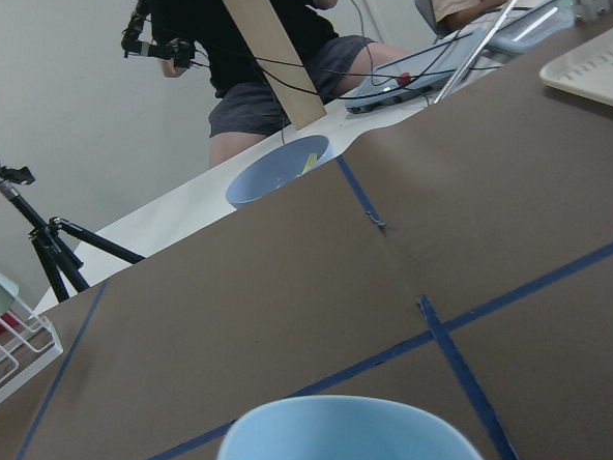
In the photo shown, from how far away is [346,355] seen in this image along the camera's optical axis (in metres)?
0.36

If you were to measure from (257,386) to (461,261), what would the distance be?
19.4 centimetres

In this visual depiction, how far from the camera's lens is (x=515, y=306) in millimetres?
334

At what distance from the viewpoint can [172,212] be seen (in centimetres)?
109.2

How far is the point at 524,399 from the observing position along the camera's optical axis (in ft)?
0.89

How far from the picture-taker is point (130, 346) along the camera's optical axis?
510 mm

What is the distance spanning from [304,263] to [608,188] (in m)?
0.28

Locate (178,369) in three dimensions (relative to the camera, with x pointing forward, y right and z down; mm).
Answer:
(438, -117, 128)

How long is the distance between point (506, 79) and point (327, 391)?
0.57 m

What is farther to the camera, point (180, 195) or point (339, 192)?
point (180, 195)

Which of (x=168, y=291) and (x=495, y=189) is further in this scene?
(x=168, y=291)

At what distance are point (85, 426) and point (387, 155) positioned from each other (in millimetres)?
472

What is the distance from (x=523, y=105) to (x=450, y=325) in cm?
38.9

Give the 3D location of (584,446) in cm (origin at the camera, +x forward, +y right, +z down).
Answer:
(23.6, 13.8, 10.7)

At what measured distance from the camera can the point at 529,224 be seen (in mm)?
405

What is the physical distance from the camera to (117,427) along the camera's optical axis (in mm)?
404

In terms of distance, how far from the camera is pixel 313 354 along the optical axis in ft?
1.24

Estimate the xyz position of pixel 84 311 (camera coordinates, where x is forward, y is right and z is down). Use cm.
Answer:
(64.3, -29.8, 10.9)

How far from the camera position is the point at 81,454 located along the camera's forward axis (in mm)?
393

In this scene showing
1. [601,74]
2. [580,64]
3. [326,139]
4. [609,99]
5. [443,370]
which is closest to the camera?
[443,370]

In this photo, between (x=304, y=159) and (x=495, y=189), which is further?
(x=304, y=159)

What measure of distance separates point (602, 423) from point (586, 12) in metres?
0.63

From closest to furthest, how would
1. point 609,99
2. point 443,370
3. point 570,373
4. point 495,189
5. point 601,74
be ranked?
1. point 570,373
2. point 443,370
3. point 495,189
4. point 609,99
5. point 601,74
